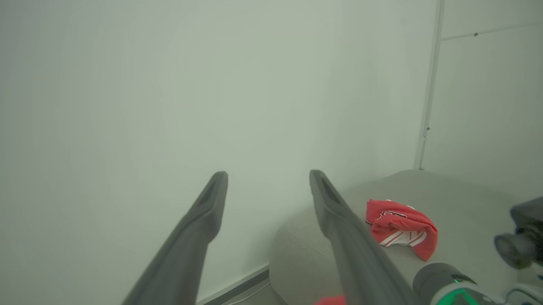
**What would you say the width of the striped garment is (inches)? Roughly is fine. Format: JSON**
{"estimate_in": 4}

